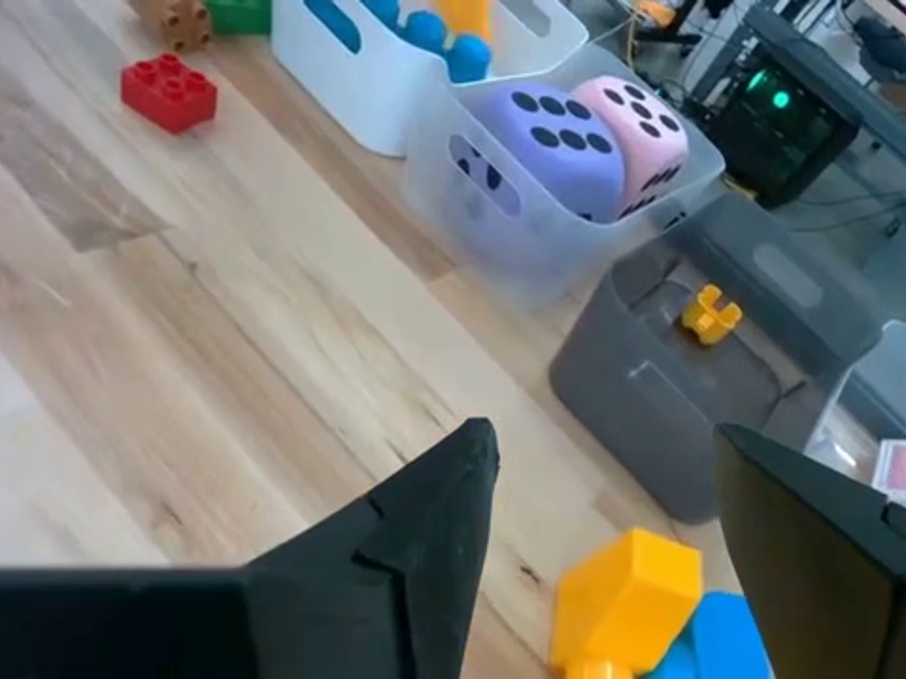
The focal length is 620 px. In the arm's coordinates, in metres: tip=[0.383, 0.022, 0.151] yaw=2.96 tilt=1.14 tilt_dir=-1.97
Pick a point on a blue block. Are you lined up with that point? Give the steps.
Blue block: at (718, 647)
Where the gripper would land if lowered vertically: (380, 669)
Gap right in the image ≈ 0.134 m
Gap up in the image ≈ 0.017 m
Image right, in the arm's axes = (cos(yaw), sin(yaw)) = (cos(2.96), sin(2.96)) = (-0.984, 0.181)
Image up, in the arm's axes = (-sin(yaw), cos(yaw)) = (-0.181, -0.984)
Move = gap right · image right + gap up · image up = 0.134 · (-0.984, 0.181) + 0.017 · (-0.181, -0.984) = (-0.135, 0.008) m
New position = tip + move = (0.383, 0.022) + (-0.135, 0.008) = (0.248, 0.030) m
Distance to move = √((-0.135)² + 0.008²) = 0.135 m
Lined up (within 0.02 m)? 0.135 ≥ 0.02, so no
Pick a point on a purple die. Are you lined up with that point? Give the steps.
Purple die: at (544, 125)
Where the gripper would land if lowered vertically: (380, 669)
Gap right in the image ≈ 0.023 m
Gap up in the image ≈ 0.253 m
Image right, in the arm's axes = (cos(yaw), sin(yaw)) = (cos(2.96), sin(2.96)) = (-0.984, 0.181)
Image up, in the arm's axes = (-sin(yaw), cos(yaw)) = (-0.181, -0.984)
Move = gap right · image right + gap up · image up = 0.023 · (-0.984, 0.181) + 0.253 · (-0.181, -0.984) = (-0.068, -0.245) m
New position = tip + move = (0.383, 0.022) + (-0.068, -0.245) = (0.315, -0.223) m
Distance to move = √((-0.068)² + (-0.245)²) = 0.254 m
Lined up (within 0.02 m)? 0.254 ≥ 0.02, so no
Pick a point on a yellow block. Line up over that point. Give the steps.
Yellow block: at (629, 595)
Where the gripper would land if lowered vertically: (380, 669)
Gap right in the image ≈ 0.075 m
Gap up in the image ≈ 0.021 m
Image right, in the arm's axes = (cos(yaw), sin(yaw)) = (cos(2.96), sin(2.96)) = (-0.984, 0.181)
Image up, in the arm's axes = (-sin(yaw), cos(yaw)) = (-0.181, -0.984)
Move = gap right · image right + gap up · image up = 0.075 · (-0.984, 0.181) + 0.021 · (-0.181, -0.984) = (-0.078, -0.007) m
New position = tip + move = (0.383, 0.022) + (-0.078, -0.007) = (0.305, 0.015) m
Distance to move = √((-0.078)² + (-0.007)²) = 0.078 m
Lined up before moving (within 0.02 m)? 0.078 ≥ 0.02, so no
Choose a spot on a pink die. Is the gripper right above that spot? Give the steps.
Pink die: at (642, 121)
Where the gripper would land if lowered vertically: (380, 669)
Gap right in the image ≈ 0.094 m
Gap up in the image ≈ 0.318 m
Image right, in the arm's axes = (cos(yaw), sin(yaw)) = (cos(2.96), sin(2.96)) = (-0.984, 0.181)
Image up, in the arm's axes = (-sin(yaw), cos(yaw)) = (-0.181, -0.984)
Move = gap right · image right + gap up · image up = 0.094 · (-0.984, 0.181) + 0.318 · (-0.181, -0.984) = (-0.150, -0.296) m
New position = tip + move = (0.383, 0.022) + (-0.150, -0.296) = (0.233, -0.274) m
Distance to move = √((-0.150)² + (-0.296)²) = 0.332 m
Lined up (within 0.02 m)? 0.332 ≥ 0.02, so no
